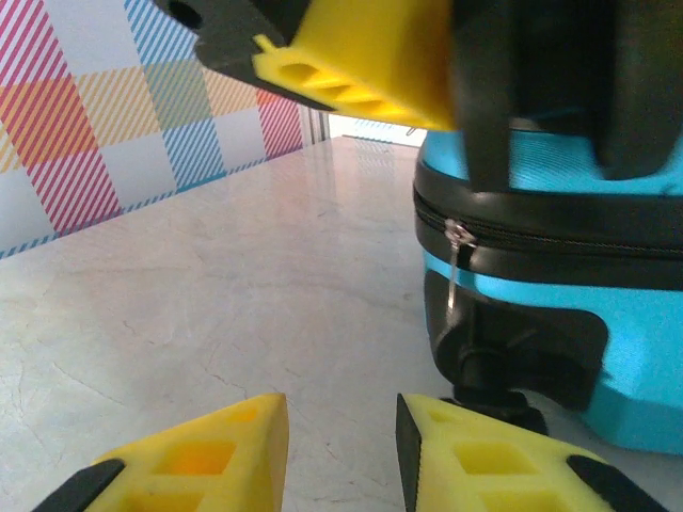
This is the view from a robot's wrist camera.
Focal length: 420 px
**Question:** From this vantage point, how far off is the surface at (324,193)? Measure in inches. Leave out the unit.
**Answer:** 20.9

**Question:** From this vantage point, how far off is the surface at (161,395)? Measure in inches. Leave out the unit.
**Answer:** 10.4

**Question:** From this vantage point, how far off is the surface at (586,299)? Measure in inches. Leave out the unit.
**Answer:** 5.6

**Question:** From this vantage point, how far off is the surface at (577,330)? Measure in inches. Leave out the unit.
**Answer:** 5.9

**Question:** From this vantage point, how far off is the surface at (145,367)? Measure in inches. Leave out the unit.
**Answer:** 11.3

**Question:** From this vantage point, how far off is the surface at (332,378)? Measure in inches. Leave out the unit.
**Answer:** 10.4

